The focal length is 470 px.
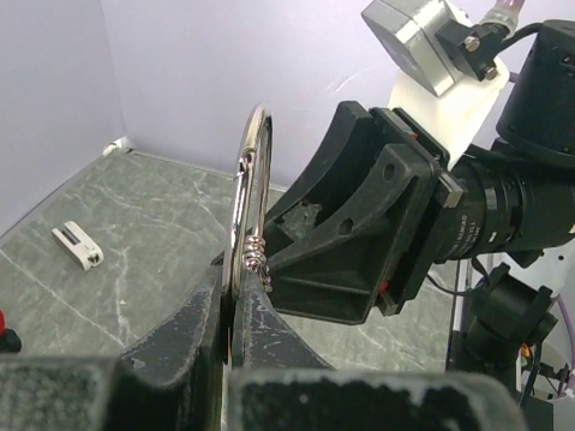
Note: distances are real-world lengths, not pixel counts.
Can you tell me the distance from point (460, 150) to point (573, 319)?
1.992 ft

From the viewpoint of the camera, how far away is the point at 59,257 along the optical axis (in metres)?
0.731

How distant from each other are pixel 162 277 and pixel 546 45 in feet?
1.967

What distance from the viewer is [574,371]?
614 mm

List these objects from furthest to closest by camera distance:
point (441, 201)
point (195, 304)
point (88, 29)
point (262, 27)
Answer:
point (88, 29) > point (262, 27) > point (441, 201) > point (195, 304)

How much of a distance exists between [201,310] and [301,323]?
1.884ft

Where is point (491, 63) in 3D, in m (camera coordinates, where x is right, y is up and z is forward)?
(0.084, 0.063, 0.199)

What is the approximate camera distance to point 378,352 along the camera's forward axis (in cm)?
63.2

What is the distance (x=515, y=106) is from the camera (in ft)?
0.830

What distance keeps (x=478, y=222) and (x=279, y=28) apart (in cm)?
61.0

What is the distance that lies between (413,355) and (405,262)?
0.438 metres

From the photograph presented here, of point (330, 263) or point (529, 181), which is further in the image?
point (529, 181)

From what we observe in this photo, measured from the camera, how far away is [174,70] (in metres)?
0.879

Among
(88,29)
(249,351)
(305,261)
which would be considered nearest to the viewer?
(249,351)

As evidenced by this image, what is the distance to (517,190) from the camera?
25.7cm

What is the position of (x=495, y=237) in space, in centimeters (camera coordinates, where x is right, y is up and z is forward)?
(11.0, -1.2, 25.8)

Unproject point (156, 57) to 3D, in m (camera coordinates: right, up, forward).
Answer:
(-0.247, 0.299, 0.874)

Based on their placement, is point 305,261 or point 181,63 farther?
point 181,63

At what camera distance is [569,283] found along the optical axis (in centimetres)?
74.9

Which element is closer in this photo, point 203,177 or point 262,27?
point 262,27

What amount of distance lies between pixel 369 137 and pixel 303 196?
0.046 meters

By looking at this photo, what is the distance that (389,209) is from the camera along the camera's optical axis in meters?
0.218

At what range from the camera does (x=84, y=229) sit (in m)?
0.784
